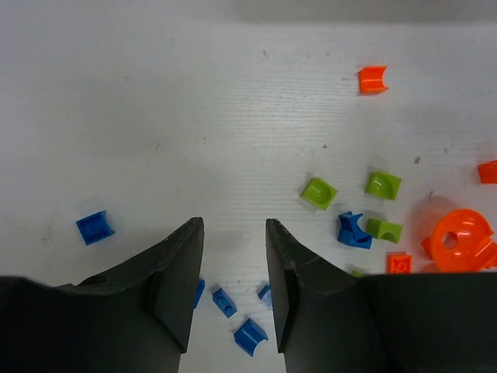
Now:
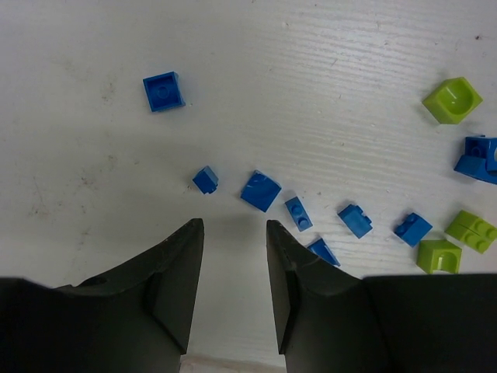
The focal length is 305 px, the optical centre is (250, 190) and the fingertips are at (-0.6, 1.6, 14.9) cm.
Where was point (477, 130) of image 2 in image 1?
[345, 208]
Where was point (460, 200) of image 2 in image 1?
[350, 263]
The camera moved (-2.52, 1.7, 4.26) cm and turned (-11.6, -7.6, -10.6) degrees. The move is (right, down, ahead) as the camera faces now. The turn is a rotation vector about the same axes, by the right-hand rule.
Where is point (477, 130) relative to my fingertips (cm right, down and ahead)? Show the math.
Same point in image 1: (345, 208)
Lens distortion: small
Corrected for the turn = (345, 208) rotated by (11.6, 7.6, 10.6) degrees = (392, 168)
Disparity in x = 392 - 477 = -85 px
Pixels from centre = 392 - 250 = 142 px
Depth = (focal length * move right - pixels from centre * move ahead) / disparity = (305 * (-2.52) - 142 * 4.26) / (-85) = (-768.6 - 604.92) / (-85) = -1373.52 / (-85) = 16.2 cm
Right of the camera ~ 12.3 cm
Down from the camera ~ -3.3 cm
From the fingertips = (right, down, depth) - fingertips = (12.3, -3.3, 16.2) - (-0.6, 1.6, 14.9) = (12.9, -4.9, 1.3) cm
Between the fingers? no
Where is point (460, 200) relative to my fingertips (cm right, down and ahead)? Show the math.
Same point in image 1: (350, 263)
Lens distortion: small
Corrected for the turn = (350, 263) rotated by (11.6, 7.6, 10.6) degrees = (383, 223)
Disparity in x = 383 - 460 = -77 px
Pixels from centre = 383 - 250 = 133 px
Depth = (focal length * move right - pixels from centre * move ahead) / disparity = (305 * (-2.52) - 133 * 4.26) / (-77) = (-768.6 - 566.58) / (-77) = -1335.18 / (-77) = 17.3 cm
Right of the camera ~ 12.1 cm
Down from the camera ~ 0.5 cm
From the fingertips = (right, down, depth) - fingertips = (12.1, 0.5, 17.3) - (-0.6, 1.6, 14.9) = (12.7, -1.1, 2.4) cm
Between the fingers? no
